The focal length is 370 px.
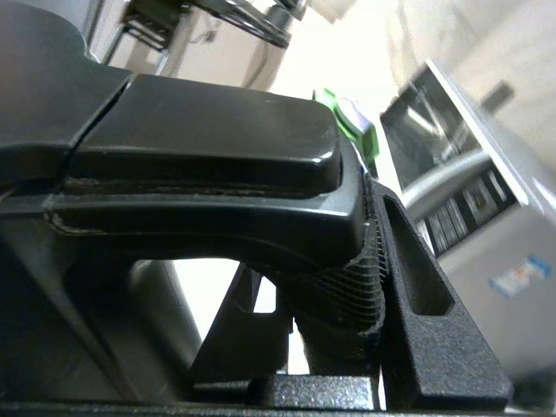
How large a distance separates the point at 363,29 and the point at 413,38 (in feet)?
0.566

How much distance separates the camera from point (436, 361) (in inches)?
2.39

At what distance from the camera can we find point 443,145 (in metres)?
0.556

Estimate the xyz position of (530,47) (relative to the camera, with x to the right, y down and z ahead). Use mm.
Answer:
(699, -448, 992)

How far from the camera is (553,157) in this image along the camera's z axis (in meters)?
0.776

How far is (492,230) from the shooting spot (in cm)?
42.2

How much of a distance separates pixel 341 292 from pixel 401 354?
15 millimetres

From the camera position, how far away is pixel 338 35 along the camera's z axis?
4.559 ft

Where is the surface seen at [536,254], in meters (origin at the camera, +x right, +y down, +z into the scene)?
(0.314, 0.056, 0.435)

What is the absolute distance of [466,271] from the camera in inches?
18.46

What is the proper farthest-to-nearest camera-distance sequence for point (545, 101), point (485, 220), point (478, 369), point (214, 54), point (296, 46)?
point (214, 54) > point (296, 46) > point (545, 101) > point (485, 220) > point (478, 369)

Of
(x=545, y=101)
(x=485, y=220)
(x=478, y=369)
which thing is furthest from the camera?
(x=545, y=101)

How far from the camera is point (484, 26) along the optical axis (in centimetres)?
118.5

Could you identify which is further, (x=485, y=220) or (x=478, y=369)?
(x=485, y=220)

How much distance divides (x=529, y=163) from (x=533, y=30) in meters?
0.664

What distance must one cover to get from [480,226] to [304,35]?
1039 millimetres

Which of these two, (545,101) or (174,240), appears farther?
(545,101)

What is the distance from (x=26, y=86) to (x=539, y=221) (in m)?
0.479

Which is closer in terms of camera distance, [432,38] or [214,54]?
[432,38]

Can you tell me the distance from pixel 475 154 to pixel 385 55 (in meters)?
0.912

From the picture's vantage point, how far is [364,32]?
1.227m

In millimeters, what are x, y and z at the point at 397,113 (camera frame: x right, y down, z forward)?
(243, -192, 746)

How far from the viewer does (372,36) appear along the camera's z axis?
1230mm
